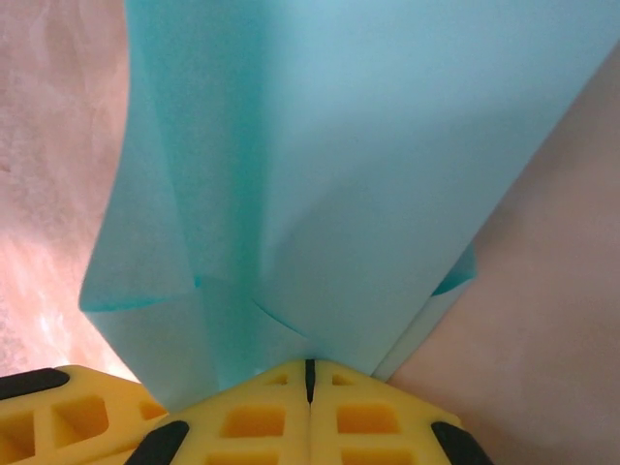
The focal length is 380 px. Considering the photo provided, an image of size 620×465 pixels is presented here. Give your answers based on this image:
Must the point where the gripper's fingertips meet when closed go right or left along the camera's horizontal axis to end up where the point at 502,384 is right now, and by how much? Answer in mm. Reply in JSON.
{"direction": "right", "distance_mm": 34}

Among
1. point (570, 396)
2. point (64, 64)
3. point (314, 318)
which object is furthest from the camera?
point (64, 64)

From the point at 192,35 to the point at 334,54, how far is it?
2.9cm

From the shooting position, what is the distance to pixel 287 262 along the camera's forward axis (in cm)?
8.4

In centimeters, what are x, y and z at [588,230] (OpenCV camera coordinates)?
(4.0, -0.1, 5.4)

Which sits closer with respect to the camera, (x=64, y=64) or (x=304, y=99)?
(x=304, y=99)

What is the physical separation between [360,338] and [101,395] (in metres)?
0.06

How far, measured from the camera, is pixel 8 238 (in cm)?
21.0

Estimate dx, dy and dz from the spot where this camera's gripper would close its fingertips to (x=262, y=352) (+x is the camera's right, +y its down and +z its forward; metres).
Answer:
(-0.013, -0.006, 0.003)

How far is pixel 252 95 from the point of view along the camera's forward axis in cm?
7.3

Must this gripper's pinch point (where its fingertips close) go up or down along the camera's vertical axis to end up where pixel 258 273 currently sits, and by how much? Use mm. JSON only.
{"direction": "up", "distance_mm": 27}

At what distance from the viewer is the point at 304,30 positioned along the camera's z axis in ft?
0.21

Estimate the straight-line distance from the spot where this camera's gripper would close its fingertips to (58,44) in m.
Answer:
0.13

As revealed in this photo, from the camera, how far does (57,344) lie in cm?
21.2

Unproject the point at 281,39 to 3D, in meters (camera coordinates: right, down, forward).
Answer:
(-0.005, -0.035, 0.068)

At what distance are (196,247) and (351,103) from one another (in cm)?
4.7

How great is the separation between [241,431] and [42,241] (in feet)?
0.53

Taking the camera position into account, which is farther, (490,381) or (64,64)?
(64,64)

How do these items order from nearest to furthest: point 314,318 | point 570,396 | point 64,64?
point 570,396, point 314,318, point 64,64

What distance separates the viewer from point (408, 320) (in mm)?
75

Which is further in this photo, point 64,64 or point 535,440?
point 64,64

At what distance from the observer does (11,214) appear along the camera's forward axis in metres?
0.20

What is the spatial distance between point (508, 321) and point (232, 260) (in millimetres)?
58

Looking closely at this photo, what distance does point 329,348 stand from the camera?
0.287 ft

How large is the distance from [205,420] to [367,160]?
0.174 feet

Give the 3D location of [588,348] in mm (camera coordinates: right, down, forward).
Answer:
(43, 17, 58)

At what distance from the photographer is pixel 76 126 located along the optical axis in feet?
0.43
